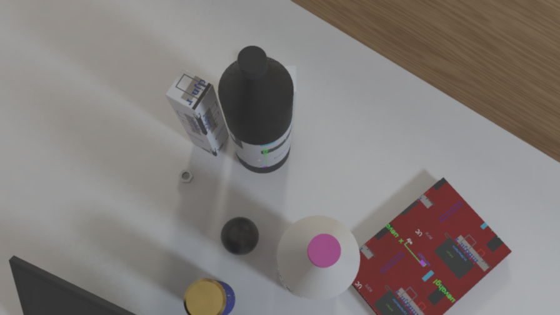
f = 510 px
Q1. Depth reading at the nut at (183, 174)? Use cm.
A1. 79.2 cm

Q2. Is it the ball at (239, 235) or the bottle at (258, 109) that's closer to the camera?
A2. The bottle

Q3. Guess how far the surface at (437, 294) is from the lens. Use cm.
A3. 72.7 cm

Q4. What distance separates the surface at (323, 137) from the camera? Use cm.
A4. 81.2 cm

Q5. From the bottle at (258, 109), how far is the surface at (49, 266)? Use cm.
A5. 44.0 cm

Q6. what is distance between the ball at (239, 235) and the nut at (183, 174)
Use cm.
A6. 14.8 cm

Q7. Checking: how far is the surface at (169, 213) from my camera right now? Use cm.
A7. 78.0 cm

